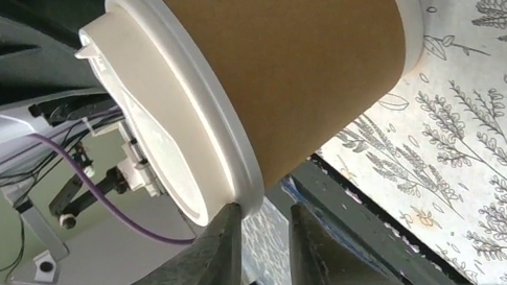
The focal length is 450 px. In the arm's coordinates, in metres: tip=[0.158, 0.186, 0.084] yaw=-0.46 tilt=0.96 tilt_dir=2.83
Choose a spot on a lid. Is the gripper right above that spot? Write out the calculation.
Lid: pixel (156, 75)
Where the gripper would land: (442, 93)
Gap right in the image ≈ -0.031 m
Gap up in the image ≈ 0.045 m
Image right, in the arm's axes = (cos(yaw), sin(yaw)) = (cos(-0.46), sin(-0.46)) = (0.896, -0.444)
Image up, in the arm's axes = (-sin(yaw), cos(yaw)) = (0.444, 0.896)
Move = gap right × image right + gap up × image up = -0.031 × (0.896, -0.444) + 0.045 × (0.444, 0.896) = (-0.008, 0.054) m
Goal = tip + move = (0.158, 0.186) + (-0.008, 0.054) = (0.150, 0.240) m
Distance to move = √((-0.008)² + 0.054²) = 0.055 m
Lined up (within 0.02 m)? 0.055 ≥ 0.02, so no
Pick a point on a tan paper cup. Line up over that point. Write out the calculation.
Tan paper cup: pixel (245, 57)
Where the gripper would land: (442, 93)
Gap right in the image ≈ -0.024 m
Gap up in the image ≈ 0.043 m
Image right, in the arm's axes = (cos(yaw), sin(yaw)) = (cos(-0.46), sin(-0.46)) = (0.896, -0.444)
Image up, in the arm's axes = (-sin(yaw), cos(yaw)) = (0.444, 0.896)
Move = gap right × image right + gap up × image up = -0.024 × (0.896, -0.444) + 0.043 × (0.444, 0.896) = (-0.002, 0.049) m
Goal = tip + move = (0.158, 0.186) + (-0.002, 0.049) = (0.156, 0.235) m
Distance to move = √((-0.002)² + 0.049²) = 0.049 m
Lined up already (within 0.02 m)? 0.049 ≥ 0.02, so no
